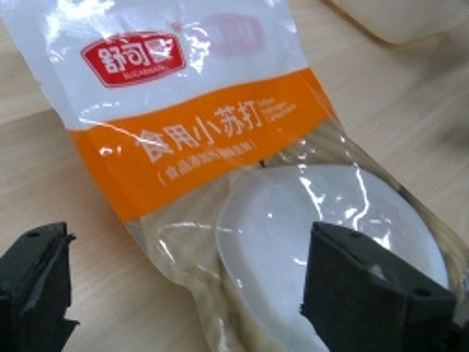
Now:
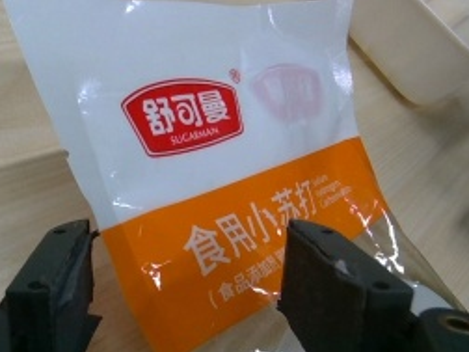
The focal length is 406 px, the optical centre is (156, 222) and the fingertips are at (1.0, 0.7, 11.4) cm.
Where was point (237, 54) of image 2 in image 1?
[177, 10]
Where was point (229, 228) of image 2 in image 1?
[175, 133]
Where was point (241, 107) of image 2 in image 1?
[182, 49]
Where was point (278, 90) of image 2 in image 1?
[217, 34]
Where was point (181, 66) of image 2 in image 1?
[129, 23]
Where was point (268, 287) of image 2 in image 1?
[209, 172]
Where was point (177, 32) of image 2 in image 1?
out of view
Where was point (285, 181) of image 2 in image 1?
[227, 100]
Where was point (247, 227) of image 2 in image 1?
[192, 133]
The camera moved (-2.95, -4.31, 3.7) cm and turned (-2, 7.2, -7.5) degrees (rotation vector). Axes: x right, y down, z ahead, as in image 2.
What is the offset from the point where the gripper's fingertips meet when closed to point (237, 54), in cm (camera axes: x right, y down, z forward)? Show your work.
In image 1: (177, 10)
Lens distortion: small
Corrected for the turn = (177, 10) rotated by (2, -7.2, 7.5) degrees = (155, -6)
Shift in x = 155 - 237 = -82 px
Pixels from centre = 155 - 156 = -1 px
Depth = (focal length · move right - pixels from centre · move ahead) / shift = (406 · (-2.95) - (-1) · 3.7) / (-82) = (-1197.7 - (-3.7)) / (-82) = -1194 / (-82) = 14.6 cm
Right of the camera = (x - centre x) · depth / focal length = (237 - 156) · 14.6 / 406 = 2.9 cm
Down from the camera = (y - centre y) · depth / focal length = (54 - 222) · 14.6 / 406 = -6.0 cm
From the fingertips = (right, down, depth) - fingertips = (2.9, -6.0, 14.6) - (1.0, 0.7, 11.4) = (1.9, -6.7, 3.2) cm
If I closed now, would that point be between the fingertips? no
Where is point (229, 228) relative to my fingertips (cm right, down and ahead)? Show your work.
In image 1: (175, 133)
Lens distortion: small
Corrected for the turn = (175, 133) rotated by (2, -7.2, 7.5) degrees = (136, 118)
Shift in y = 118 - 228 = -110 px
Pixels from centre = 118 - 222 = -104 px
Depth = (focal length · move down - pixels from centre · move ahead) / shift = (406 · (-4.31) - (-104) · 3.7) / (-110) = (-1749.86 - (-384.8)) / (-110) = -1365.06 / (-110) = 12.4 cm
Right of the camera = (x - centre x) · depth / focal length = (229 - 156) · 12.4 / 406 = 2.2 cm
Down from the camera = (y - centre y) · depth / focal length = (228 - 222) · 12.4 / 406 = 0.2 cm
From the fingertips = (right, down, depth) - fingertips = (2.2, 0.2, 12.4) - (1.0, 0.7, 11.4) = (1.2, -0.5, 1.0) cm
If I closed now, would that point be between the fingertips? maybe
